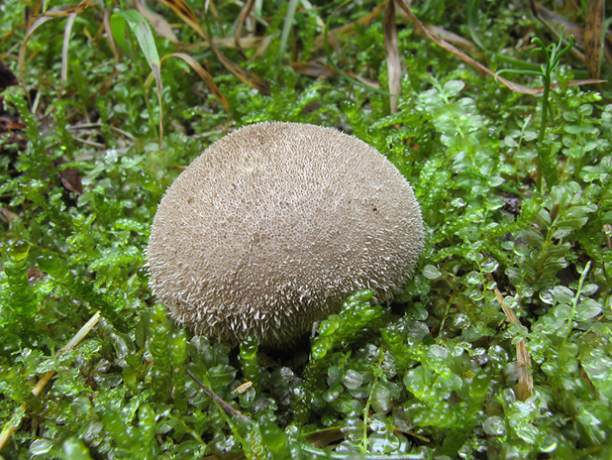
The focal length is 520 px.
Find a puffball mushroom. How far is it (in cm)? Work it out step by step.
Location: (280, 233)
Endpoints: (150, 271), (413, 193)
Span in the image = sqrt((413 - 150)^2 + (271 - 193)^2) = 274 px
Physical span: about 5.0 cm
Distance from the camera = focal length * physical span / span in the image = 520 * 5.0 / 274 = 9.5 cm
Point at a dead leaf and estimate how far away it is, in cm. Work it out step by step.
Location: (520, 352)
Endpoints: (490, 274), (530, 397)
Span in the image = sqrt((530 - 490)^2 + (397 - 274)^2) = 129 px
Physical span: about 2.3 cm
Distance from the camera = focal length * physical span / span in the image = 520 * 2.3 / 129 = 9.3 cm
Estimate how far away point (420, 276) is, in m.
0.11
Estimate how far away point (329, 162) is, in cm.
10.0
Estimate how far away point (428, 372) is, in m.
0.09
